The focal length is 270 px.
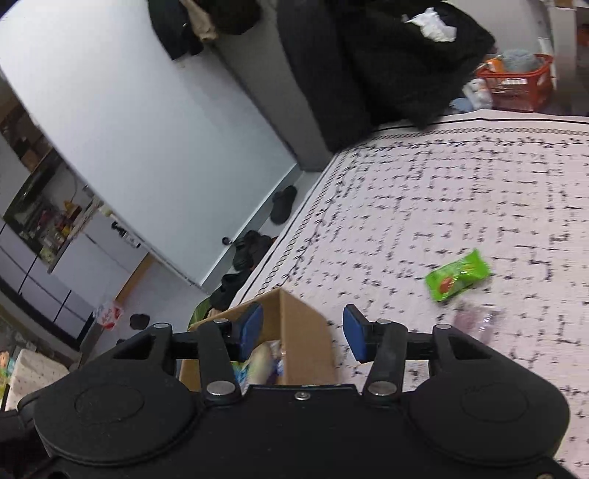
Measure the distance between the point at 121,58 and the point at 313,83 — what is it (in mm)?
1095

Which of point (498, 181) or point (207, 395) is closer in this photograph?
point (207, 395)

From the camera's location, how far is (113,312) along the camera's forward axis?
6.015 feet

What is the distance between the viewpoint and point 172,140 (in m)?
1.12

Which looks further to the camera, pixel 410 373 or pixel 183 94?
pixel 183 94

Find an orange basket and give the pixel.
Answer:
[515, 85]

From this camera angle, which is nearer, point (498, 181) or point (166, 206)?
point (498, 181)

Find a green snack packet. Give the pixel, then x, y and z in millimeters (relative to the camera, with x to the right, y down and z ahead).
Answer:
[458, 275], at (150, 30, 232)

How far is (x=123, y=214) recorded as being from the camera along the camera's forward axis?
1.02 meters

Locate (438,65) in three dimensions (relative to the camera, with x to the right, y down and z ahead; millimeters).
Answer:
(270, -353, 411)

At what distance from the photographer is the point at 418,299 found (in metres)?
0.27

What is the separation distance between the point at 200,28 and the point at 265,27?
0.28 meters

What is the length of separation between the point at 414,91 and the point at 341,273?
34.5 cm

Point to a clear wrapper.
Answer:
(475, 320)

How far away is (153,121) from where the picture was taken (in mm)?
1037

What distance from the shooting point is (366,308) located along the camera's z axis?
297mm

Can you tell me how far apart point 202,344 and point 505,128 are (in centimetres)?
47.1

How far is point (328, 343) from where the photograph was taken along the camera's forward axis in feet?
0.88

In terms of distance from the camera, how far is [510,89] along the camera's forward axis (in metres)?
0.32

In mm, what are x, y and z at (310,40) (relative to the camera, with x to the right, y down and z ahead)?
(15, -357, 387)
